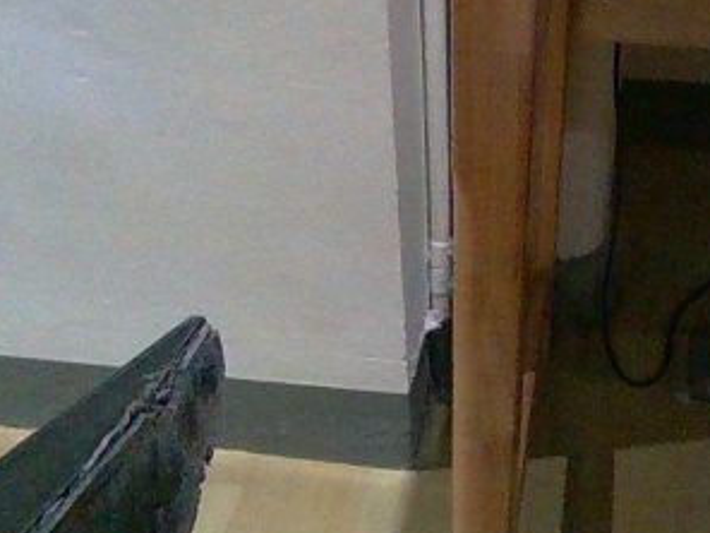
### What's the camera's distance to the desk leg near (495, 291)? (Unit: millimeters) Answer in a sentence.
By my estimate, the desk leg near (495, 291) is 488 millimetres from the camera.

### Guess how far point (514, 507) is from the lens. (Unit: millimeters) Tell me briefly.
The range from the camera to point (514, 507) is 638 millimetres.

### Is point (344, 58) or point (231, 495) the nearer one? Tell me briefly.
Depth-wise, of point (344, 58) and point (231, 495), the nearer is point (344, 58).

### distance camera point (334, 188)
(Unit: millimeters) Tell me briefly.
The z-distance from the camera to point (334, 188) is 824 millimetres.

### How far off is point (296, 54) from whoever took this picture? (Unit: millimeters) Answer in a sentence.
In this image, the depth of point (296, 54) is roughly 752 millimetres.

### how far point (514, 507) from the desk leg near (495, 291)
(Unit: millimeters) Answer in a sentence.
Between point (514, 507) and the desk leg near (495, 291), the distance is 211 millimetres.

